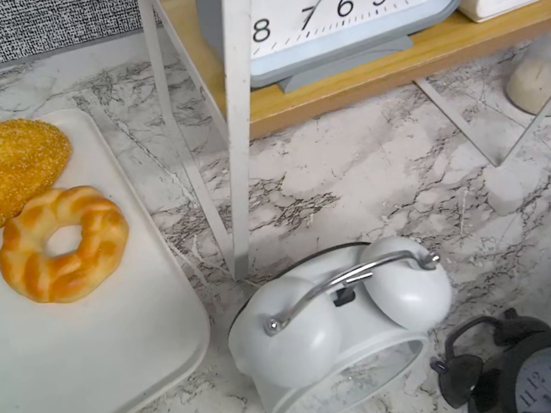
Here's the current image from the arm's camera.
[INFO] the surface at (70, 195) z distance from camera: 32.0cm.
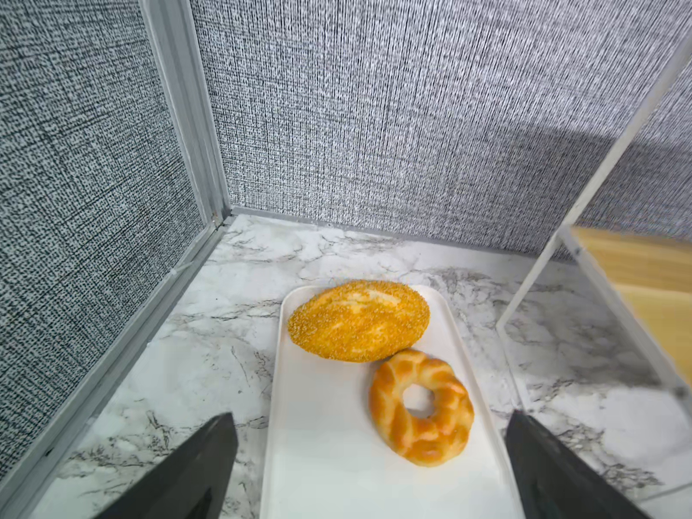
[INFO] the surface at (206, 254) z distance from camera: 42.9cm.
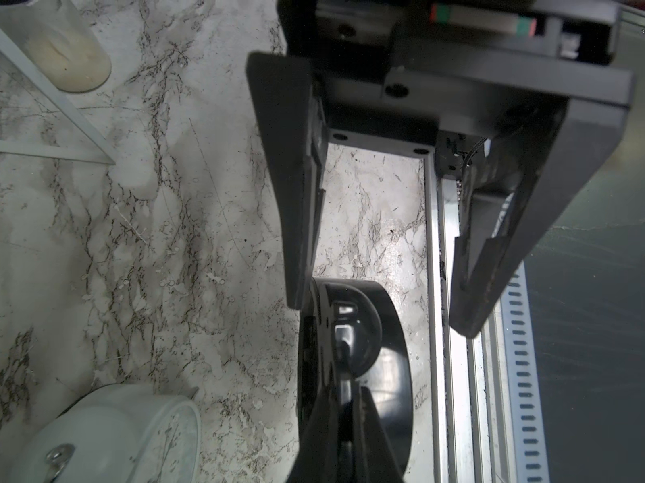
[INFO] the surface at (317, 73) z distance from camera: 9.0cm.
